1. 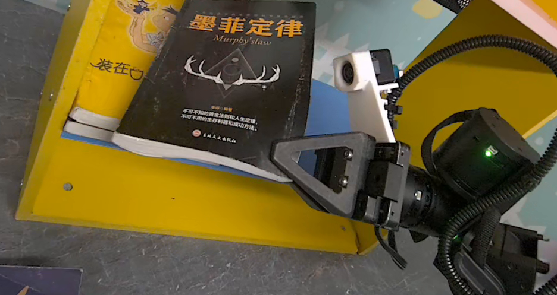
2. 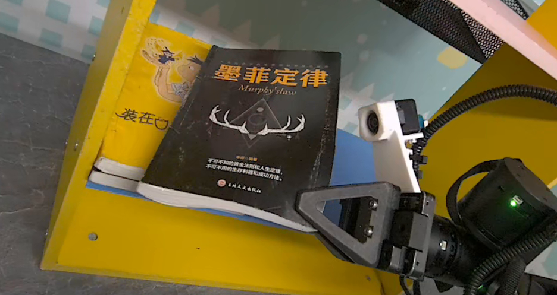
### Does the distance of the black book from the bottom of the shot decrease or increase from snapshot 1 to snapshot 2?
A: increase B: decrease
B

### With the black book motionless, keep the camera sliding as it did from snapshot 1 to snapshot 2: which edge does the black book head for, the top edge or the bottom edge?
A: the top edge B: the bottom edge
B

